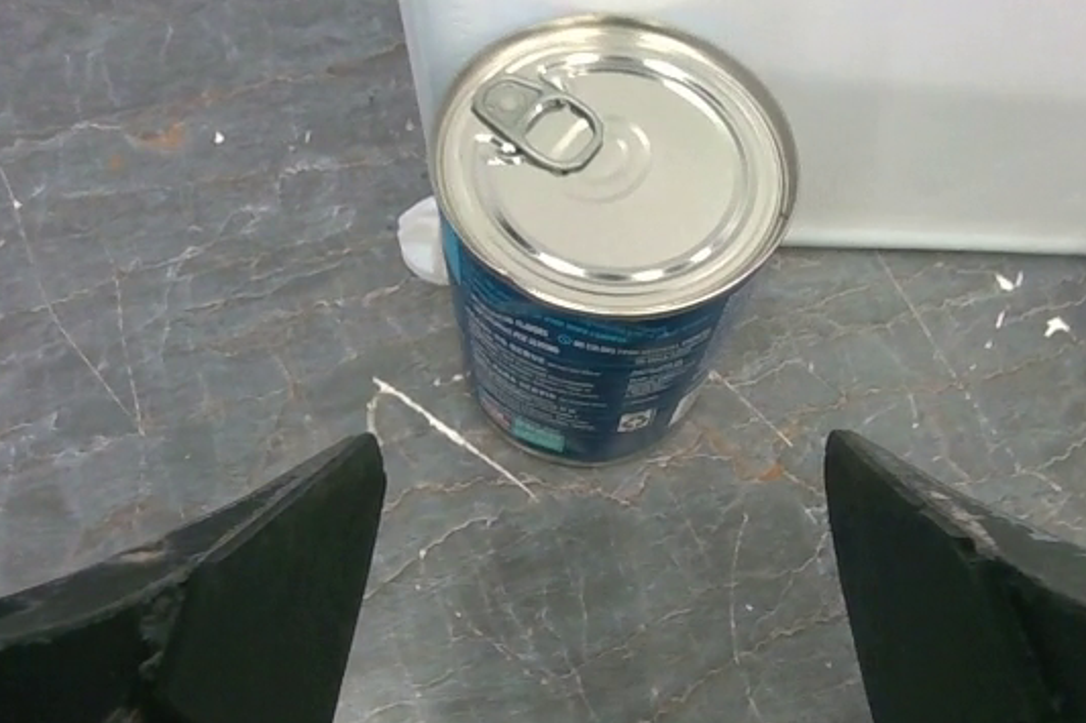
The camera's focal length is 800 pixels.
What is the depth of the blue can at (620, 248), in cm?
17.9
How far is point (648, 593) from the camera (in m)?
0.247
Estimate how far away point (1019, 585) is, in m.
0.079
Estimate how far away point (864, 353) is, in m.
0.291
